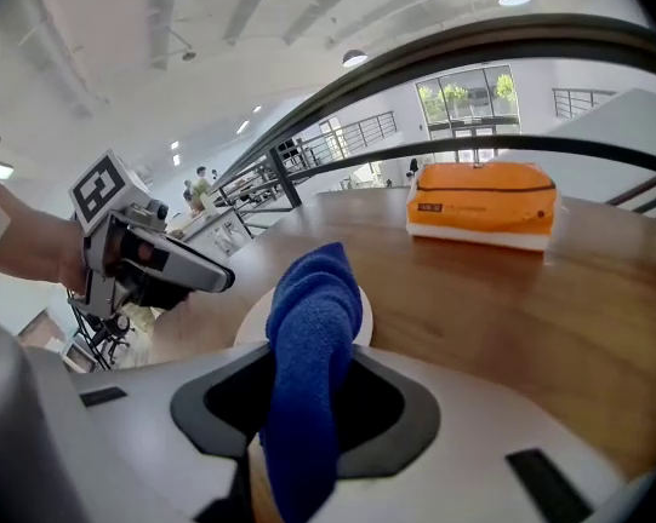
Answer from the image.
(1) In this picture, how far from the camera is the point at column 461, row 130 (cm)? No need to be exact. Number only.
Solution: 502
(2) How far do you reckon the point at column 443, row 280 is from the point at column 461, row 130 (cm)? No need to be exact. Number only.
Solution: 828
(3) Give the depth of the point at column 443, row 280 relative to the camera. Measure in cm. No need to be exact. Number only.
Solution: 17
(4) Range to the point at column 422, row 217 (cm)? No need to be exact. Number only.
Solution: 20
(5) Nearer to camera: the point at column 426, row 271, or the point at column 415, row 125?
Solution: point at column 426, row 271
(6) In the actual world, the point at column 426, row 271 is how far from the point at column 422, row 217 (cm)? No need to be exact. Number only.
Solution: 6
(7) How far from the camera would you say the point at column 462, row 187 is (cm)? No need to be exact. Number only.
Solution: 17
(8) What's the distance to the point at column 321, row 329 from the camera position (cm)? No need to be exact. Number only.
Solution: 7
